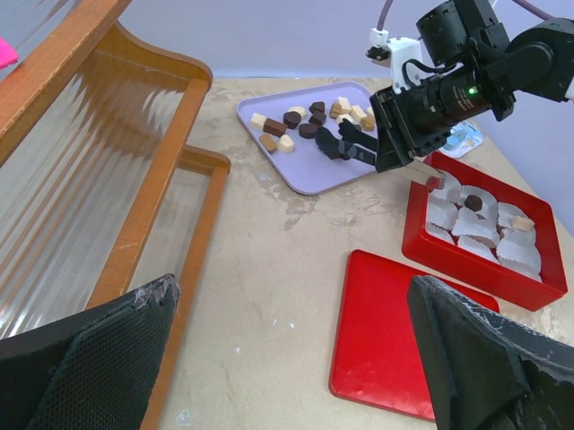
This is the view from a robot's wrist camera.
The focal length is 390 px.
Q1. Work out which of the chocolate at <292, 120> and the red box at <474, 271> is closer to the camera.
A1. red box

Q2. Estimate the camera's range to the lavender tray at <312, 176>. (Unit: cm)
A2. 62

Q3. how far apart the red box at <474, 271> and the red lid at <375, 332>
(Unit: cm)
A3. 19

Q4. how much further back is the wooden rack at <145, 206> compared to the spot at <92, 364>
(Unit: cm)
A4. 24

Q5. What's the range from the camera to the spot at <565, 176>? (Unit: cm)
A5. 75

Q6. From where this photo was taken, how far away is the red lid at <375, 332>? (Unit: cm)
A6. 48

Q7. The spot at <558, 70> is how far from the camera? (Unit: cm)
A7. 32

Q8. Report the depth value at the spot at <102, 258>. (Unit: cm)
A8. 46

